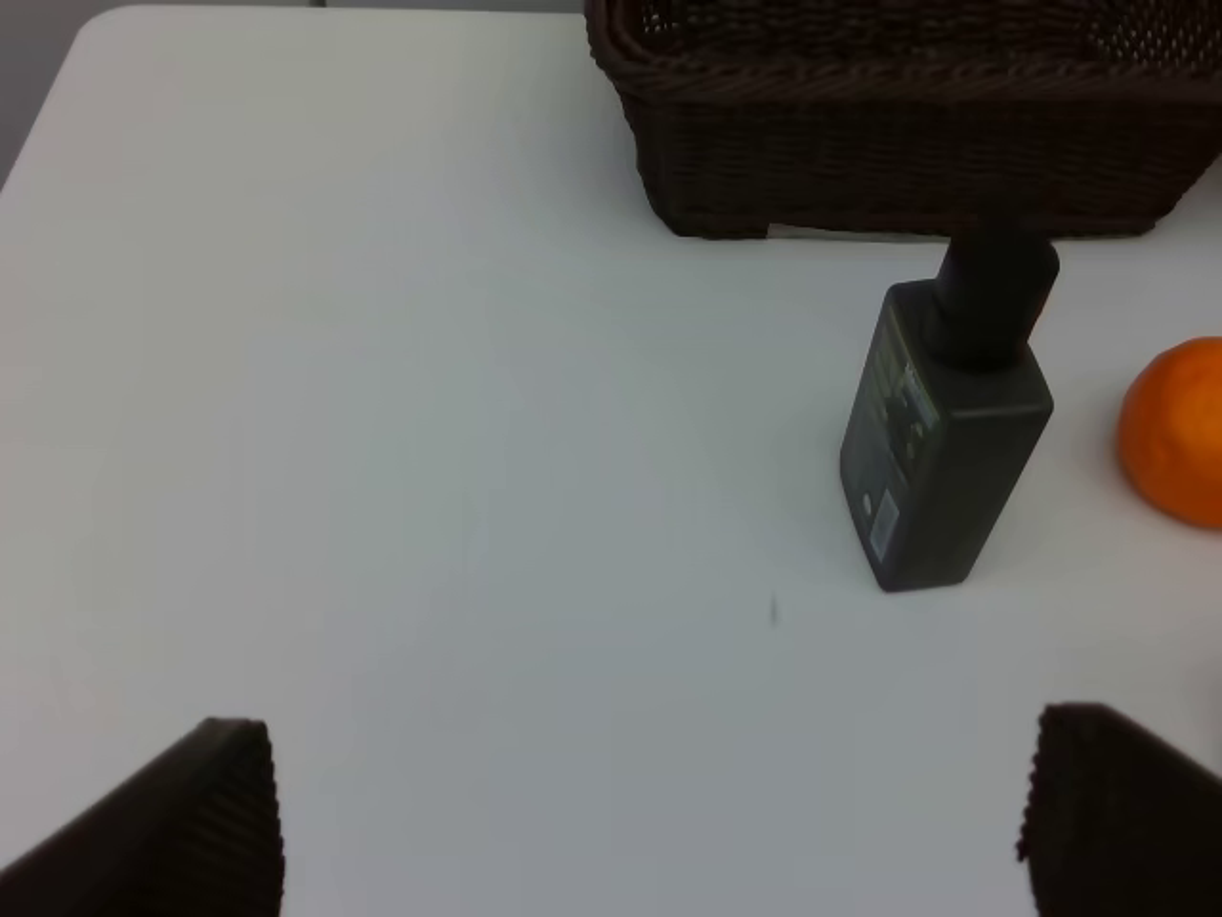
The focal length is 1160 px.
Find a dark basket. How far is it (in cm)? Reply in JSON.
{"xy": [898, 117], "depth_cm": 47.3}
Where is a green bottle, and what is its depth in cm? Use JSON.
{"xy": [946, 434], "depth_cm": 35.9}
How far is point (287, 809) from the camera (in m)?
0.376
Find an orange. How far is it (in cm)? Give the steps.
Position in the image: (1180, 430)
Edges: (1168, 350), (1168, 514)
Span in pixels = 514 - 350 = 164 px
Actual span ≈ 6.4 cm
Distance from the camera = focal length * actual span / span in pixels = 1160 * 6.4 / 164 = 45.3 cm
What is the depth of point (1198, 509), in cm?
44.4
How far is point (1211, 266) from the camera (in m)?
0.554
